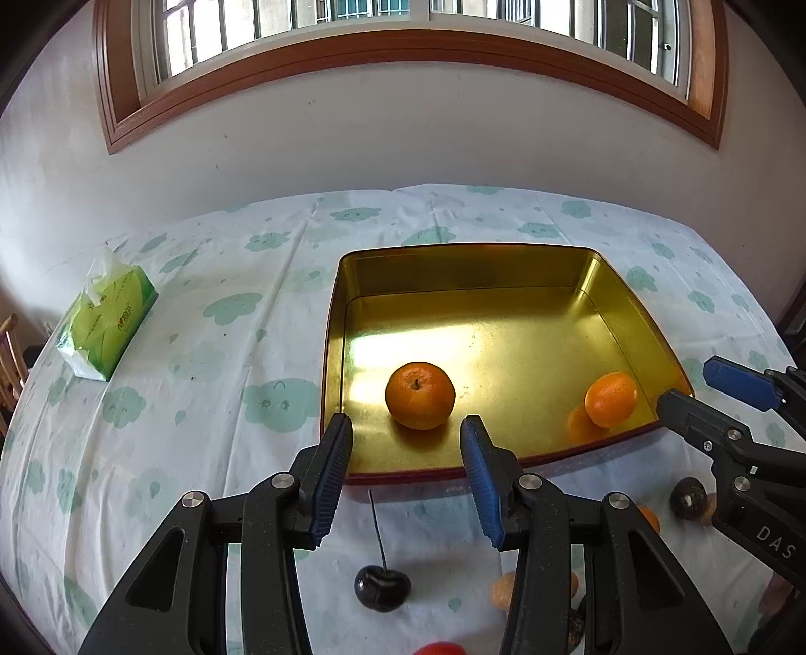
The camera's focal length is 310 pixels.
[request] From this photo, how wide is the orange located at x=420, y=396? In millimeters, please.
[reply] about 42 millimeters
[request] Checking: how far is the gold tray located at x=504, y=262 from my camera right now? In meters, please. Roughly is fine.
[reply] about 0.26 meters
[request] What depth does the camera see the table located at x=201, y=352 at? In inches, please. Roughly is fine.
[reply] about 9 inches
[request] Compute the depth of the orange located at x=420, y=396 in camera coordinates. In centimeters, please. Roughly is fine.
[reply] about 17 centimeters
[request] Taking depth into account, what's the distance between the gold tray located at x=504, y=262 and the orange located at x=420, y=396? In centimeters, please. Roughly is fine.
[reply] about 15 centimeters
